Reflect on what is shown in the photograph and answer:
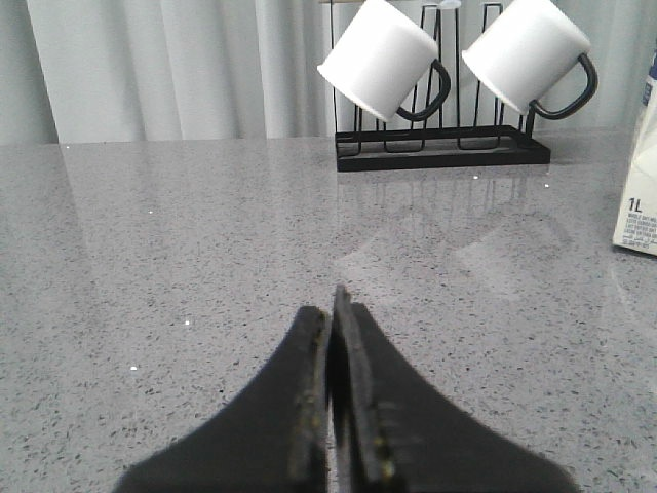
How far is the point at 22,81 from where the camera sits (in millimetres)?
685

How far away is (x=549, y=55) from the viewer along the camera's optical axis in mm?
475

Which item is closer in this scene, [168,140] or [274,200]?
[274,200]

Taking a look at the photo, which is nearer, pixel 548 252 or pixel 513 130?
pixel 548 252

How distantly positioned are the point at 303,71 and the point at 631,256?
0.47 m

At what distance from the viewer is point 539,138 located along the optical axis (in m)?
0.66

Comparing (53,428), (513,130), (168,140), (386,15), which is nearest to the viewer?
(53,428)

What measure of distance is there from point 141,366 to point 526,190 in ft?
1.21

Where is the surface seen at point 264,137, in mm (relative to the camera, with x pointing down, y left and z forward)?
(-125, 91, 712)

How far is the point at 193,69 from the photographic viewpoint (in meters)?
0.67

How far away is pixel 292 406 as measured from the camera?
0.233 feet

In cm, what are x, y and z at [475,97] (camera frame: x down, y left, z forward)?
(-16.8, -19.1, 66.2)

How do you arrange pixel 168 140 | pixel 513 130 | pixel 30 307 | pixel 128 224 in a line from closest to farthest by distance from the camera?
1. pixel 30 307
2. pixel 128 224
3. pixel 513 130
4. pixel 168 140

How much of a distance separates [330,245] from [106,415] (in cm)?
19.4

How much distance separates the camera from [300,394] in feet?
0.24

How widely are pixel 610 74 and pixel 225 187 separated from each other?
508 millimetres

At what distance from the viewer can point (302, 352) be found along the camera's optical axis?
89 mm

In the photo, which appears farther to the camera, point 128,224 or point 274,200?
point 274,200

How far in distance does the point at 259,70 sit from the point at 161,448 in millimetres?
552

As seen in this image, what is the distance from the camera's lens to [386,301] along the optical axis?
0.30 m

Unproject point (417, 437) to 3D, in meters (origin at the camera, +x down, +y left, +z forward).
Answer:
(0.026, -0.011, 0.062)

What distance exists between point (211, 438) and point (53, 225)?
0.44 metres

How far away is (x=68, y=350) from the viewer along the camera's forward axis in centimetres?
27.0
